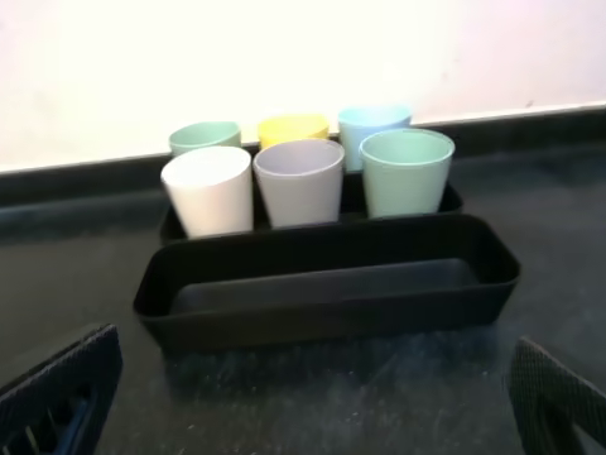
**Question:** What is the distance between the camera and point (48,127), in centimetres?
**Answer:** That's 46.8 cm.

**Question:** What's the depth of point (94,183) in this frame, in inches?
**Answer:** I'd say 19.6 in.

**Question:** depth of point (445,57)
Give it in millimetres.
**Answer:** Close to 441 mm.

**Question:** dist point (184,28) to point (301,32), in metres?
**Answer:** About 0.118 m.

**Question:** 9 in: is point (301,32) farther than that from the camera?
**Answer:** Yes

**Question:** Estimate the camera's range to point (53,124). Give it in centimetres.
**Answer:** Roughly 46.6 cm from the viewpoint.

